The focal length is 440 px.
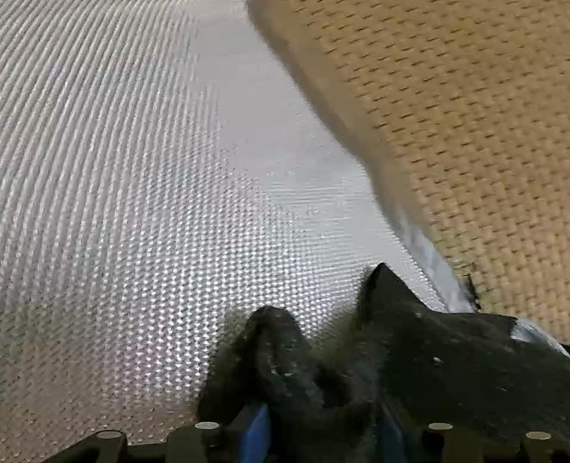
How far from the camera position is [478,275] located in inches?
16.30

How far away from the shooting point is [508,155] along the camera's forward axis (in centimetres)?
36.4

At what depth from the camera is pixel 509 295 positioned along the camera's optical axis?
40.6cm

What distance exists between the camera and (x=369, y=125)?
16.35 inches

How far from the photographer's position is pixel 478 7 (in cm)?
33.4

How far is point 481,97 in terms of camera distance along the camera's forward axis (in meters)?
0.36

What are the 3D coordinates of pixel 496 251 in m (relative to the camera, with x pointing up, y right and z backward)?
(-0.014, 0.198, -0.395)

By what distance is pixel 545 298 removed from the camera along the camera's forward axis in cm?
39.2

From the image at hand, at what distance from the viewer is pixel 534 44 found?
325 mm

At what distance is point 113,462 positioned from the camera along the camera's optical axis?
78 millimetres
